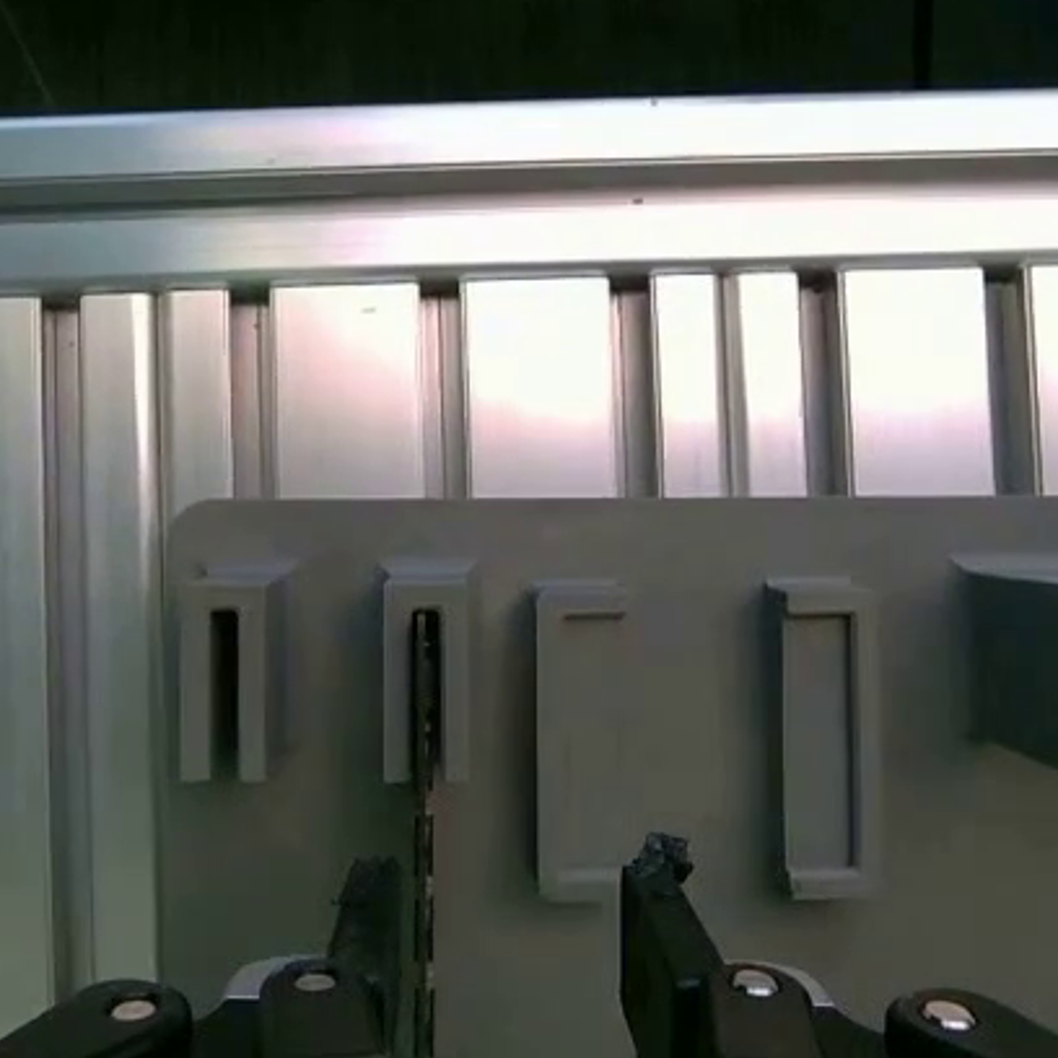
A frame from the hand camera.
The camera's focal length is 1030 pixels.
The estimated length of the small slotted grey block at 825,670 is 60 millimetres.
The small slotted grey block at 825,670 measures 19 millimetres across.
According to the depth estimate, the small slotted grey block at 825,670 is 196 millimetres from the camera.
